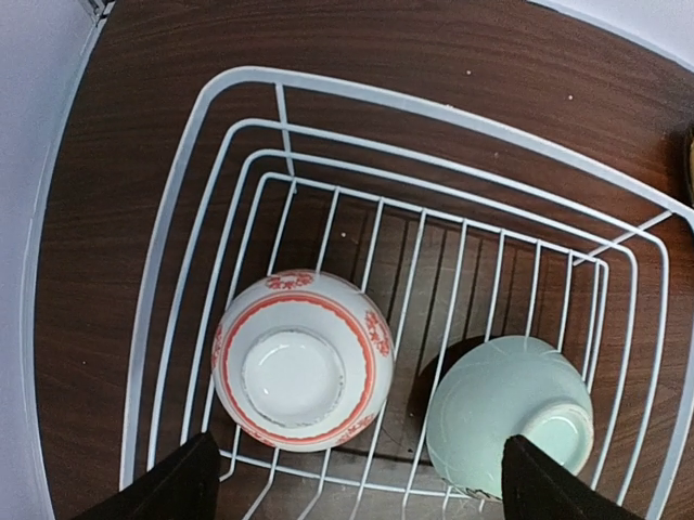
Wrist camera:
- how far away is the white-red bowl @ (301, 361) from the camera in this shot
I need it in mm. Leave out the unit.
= 161
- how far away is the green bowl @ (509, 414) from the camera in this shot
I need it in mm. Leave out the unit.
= 175
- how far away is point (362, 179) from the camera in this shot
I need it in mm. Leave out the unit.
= 266
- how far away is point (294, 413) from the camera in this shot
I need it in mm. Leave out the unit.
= 158
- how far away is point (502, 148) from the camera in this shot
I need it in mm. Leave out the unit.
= 278
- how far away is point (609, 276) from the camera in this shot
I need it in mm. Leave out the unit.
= 271
